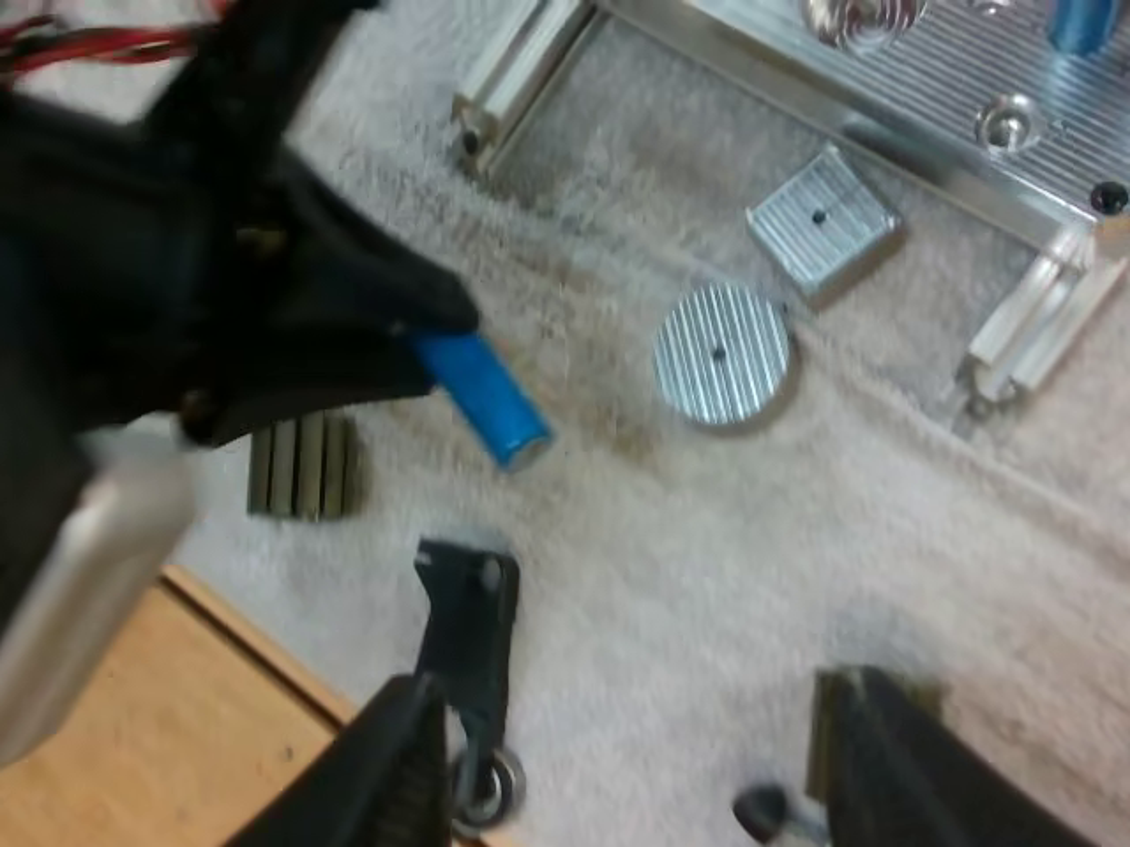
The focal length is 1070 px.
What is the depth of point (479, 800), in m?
0.393
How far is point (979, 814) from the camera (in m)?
0.070
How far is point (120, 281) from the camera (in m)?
0.211
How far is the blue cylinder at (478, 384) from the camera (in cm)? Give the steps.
Real span ≈ 4.3 cm
Edge pixels: (442, 335), (532, 457)
Span in the image = √((532 - 442)² + (457 - 335)²) = 152 px
Distance from the camera = focal length × real span / span in the image = 1070 × 4.3 / 152 = 30.3 cm
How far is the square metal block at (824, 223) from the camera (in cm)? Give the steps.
Real span ≈ 4.4 cm
Edge pixels: (789, 180), (866, 275)
Span in the image = √((866 - 789)² + (275 - 180)²) = 122 px
Distance from the camera = focal length × real span / span in the image = 1070 × 4.4 / 122 = 38.6 cm
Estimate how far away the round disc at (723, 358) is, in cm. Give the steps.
Real span ≈ 5.0 cm
Edge pixels: (723, 288), (723, 426)
Span in the image = 426 - 288 = 138 px
Distance from the camera = focal length × real span / span in the image = 1070 × 5.0 / 138 = 38.8 cm
